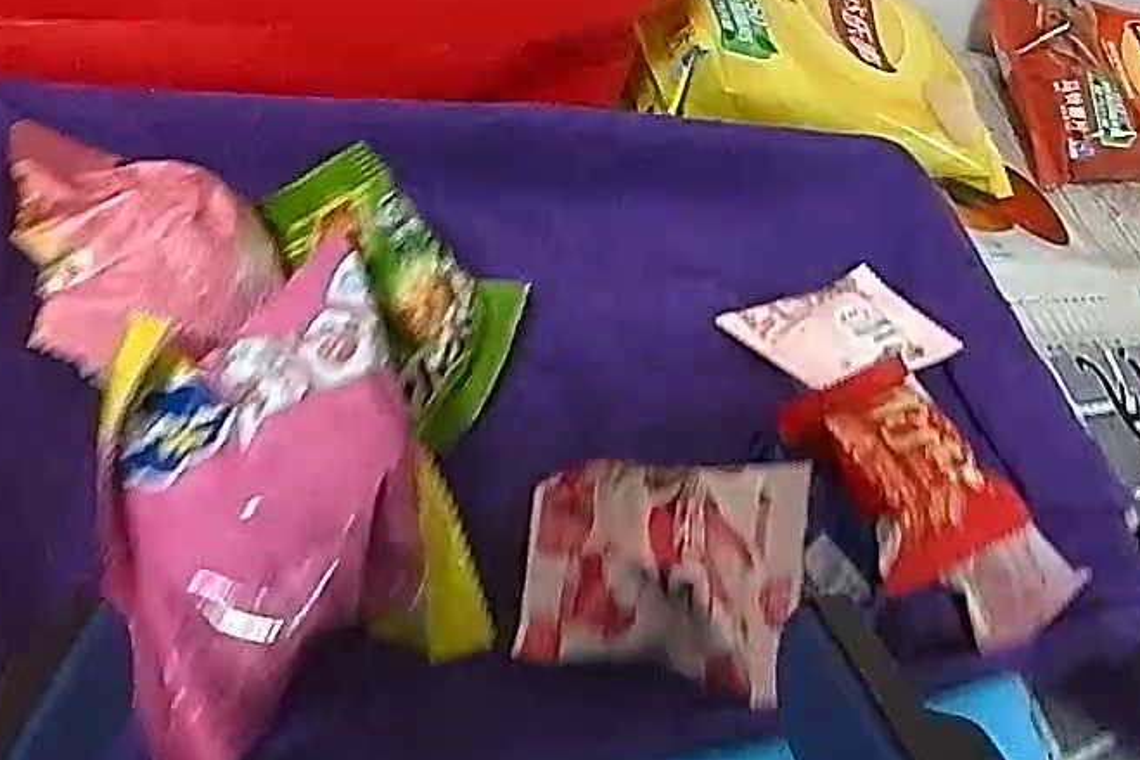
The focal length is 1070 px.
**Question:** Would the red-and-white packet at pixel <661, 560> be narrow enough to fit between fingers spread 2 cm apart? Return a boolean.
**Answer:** false

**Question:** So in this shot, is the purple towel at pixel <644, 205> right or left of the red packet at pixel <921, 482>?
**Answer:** left

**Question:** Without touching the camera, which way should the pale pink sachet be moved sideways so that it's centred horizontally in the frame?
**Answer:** left

